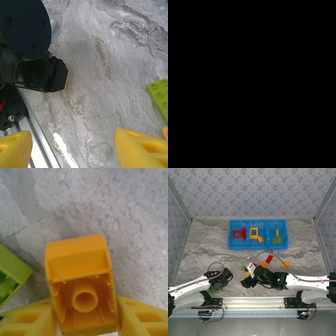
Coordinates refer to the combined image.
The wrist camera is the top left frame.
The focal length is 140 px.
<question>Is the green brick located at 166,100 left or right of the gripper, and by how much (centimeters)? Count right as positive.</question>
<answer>+14.0</answer>
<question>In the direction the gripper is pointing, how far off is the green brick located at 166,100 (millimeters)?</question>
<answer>101</answer>
